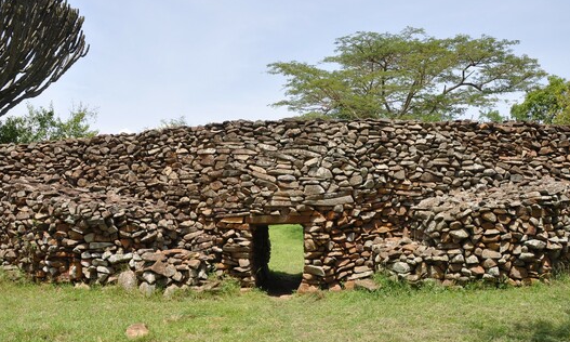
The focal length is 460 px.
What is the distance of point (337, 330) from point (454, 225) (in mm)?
2735

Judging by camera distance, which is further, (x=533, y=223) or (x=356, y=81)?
(x=356, y=81)

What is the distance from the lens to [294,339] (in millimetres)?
5205

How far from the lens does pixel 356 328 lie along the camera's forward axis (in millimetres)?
5522

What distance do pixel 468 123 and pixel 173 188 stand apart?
582 centimetres

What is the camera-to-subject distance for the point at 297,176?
8.13m

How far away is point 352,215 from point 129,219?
3894 mm

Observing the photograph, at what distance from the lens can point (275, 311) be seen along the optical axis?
658 centimetres

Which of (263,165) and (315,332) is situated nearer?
(315,332)

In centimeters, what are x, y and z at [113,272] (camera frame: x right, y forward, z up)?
(-287, 761, -169)

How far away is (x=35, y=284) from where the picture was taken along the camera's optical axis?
8.20 meters

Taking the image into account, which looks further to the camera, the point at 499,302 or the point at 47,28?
the point at 47,28

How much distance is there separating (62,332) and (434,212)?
18.5ft

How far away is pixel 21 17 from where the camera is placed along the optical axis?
12.5 meters

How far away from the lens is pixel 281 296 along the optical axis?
26.5ft

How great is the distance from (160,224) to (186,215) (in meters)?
0.51

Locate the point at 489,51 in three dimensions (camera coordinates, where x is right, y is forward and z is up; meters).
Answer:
(8.14, 18.28, 4.75)

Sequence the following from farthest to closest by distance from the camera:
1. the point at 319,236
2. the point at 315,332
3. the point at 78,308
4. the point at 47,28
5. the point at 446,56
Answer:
the point at 446,56, the point at 47,28, the point at 319,236, the point at 78,308, the point at 315,332

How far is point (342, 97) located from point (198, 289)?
13769mm

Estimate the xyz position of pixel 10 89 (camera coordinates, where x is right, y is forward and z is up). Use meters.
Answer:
(-7.81, 13.11, 2.32)

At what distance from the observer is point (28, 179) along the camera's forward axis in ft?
31.3

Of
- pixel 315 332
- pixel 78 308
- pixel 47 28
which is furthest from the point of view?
pixel 47 28

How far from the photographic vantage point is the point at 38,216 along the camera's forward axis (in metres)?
8.15
